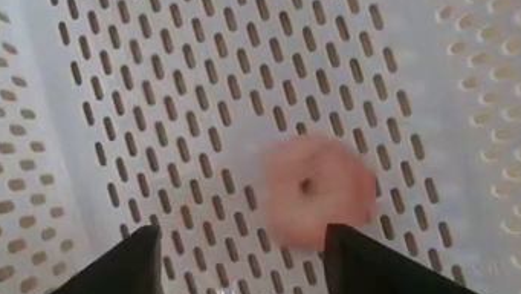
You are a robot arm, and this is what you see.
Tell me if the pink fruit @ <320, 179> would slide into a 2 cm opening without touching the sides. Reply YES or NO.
NO.

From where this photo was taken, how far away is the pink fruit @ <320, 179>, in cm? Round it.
Roughly 16 cm.

